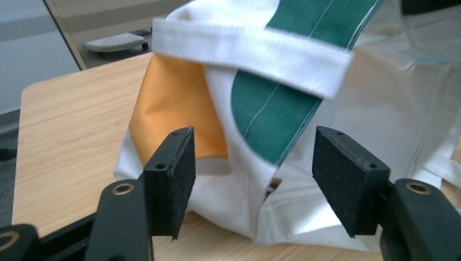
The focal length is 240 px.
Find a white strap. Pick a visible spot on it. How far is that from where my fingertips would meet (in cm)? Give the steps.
Where the fingertips would meet: at (251, 146), depth: about 11.4 cm
White strap: at (295, 60), depth: about 11.8 cm
Ahead = object depth - fingertip depth = 11.8 - 11.4 = 0.4 cm
Right of the fingertips: about 2.3 cm
Down from the fingertips: about -4.3 cm
Total distance = sqrt(ahead^2 + right^2 + down^2) = sqrt(0.4^2 + 2.3^2 + (-4.3)^2) = 4.9 cm
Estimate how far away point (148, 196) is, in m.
0.07
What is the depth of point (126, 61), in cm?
50.4
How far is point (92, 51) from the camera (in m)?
1.88
